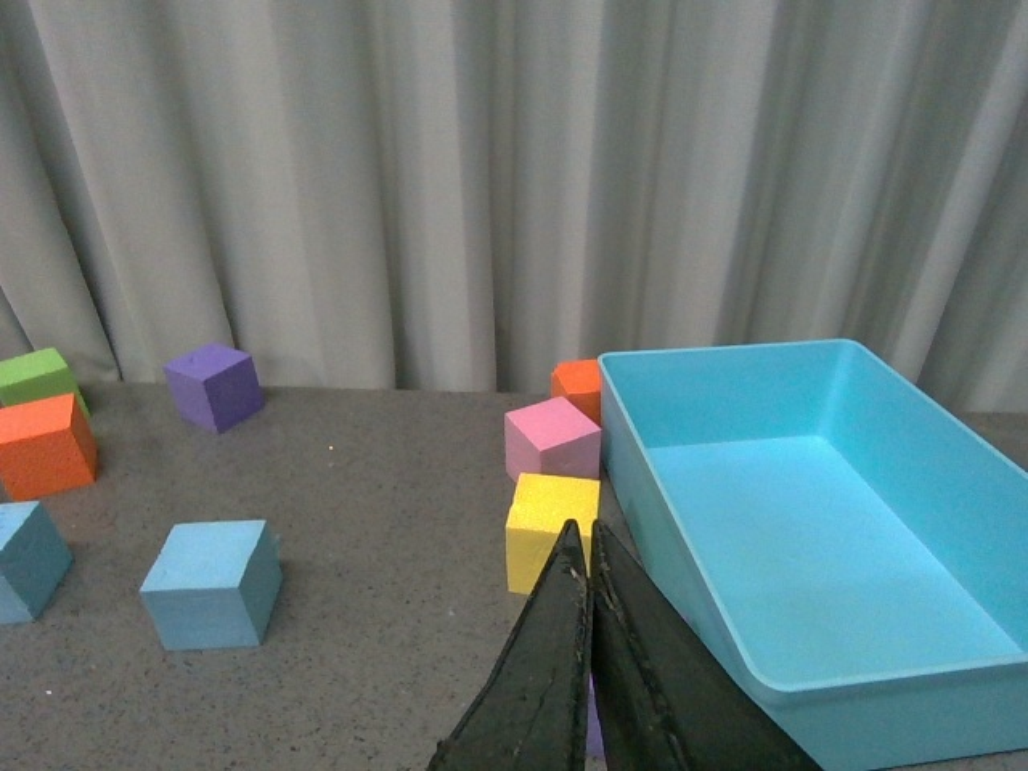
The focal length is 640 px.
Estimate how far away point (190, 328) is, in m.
0.668
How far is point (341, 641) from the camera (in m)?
0.419
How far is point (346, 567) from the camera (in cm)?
47.6
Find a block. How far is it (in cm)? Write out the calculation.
Pixel: (209, 593)
Opposite edges: (141, 588), (279, 582)
Apparent span = √((279 - 141)² + (588 - 582)²) = 138 px
Actual span ≈ 8.8 cm
Depth = focal length × actual span / apparent span = 640 × 8.8 / 138 = 40.8 cm
